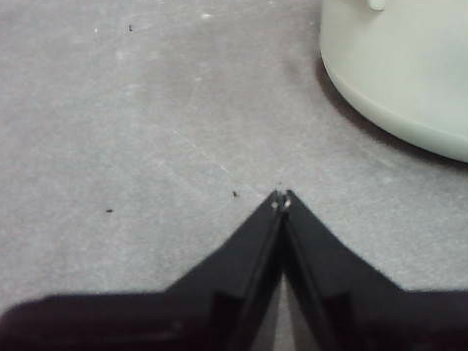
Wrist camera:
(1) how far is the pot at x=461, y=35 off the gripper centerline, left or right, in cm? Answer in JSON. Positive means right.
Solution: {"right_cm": 8.8}
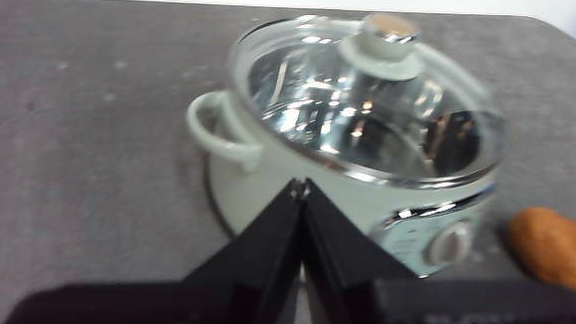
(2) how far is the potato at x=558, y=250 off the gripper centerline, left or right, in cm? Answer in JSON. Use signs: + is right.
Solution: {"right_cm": 23.0}
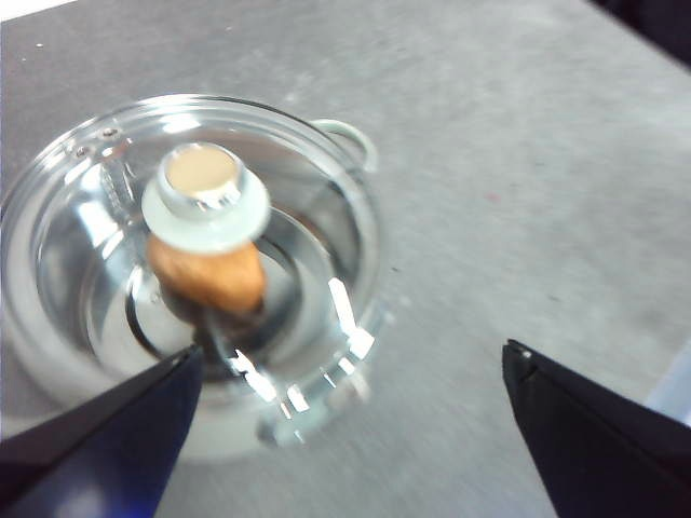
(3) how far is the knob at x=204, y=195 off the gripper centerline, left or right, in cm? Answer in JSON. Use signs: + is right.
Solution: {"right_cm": -8.0}
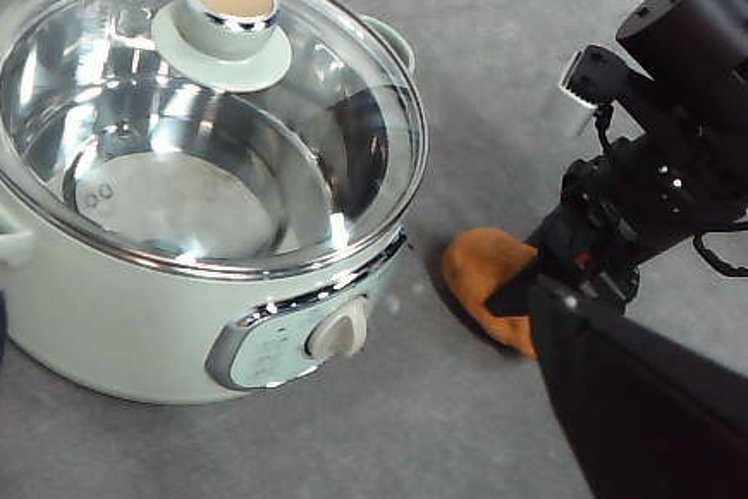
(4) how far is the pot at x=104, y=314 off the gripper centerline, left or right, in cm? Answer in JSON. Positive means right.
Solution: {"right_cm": -7.3}
